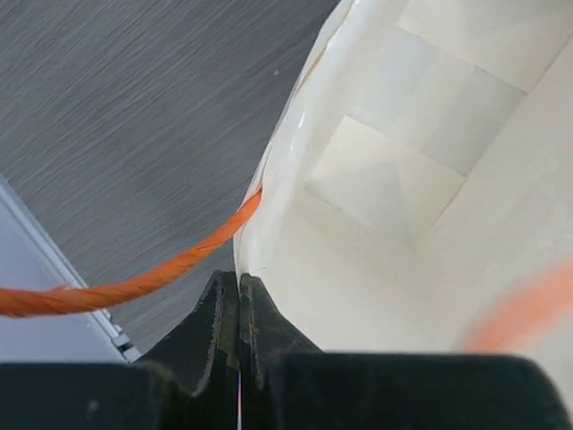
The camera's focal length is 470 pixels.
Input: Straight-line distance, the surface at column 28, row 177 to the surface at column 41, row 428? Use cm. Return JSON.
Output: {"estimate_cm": 45.7}
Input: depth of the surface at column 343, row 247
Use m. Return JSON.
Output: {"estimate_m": 0.400}
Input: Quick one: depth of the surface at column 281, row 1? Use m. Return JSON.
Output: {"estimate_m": 0.347}
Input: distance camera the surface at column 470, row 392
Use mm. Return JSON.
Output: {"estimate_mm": 34}
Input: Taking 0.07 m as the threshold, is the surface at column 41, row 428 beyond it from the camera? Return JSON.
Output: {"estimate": false}
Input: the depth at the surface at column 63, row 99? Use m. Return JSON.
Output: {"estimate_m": 0.394}
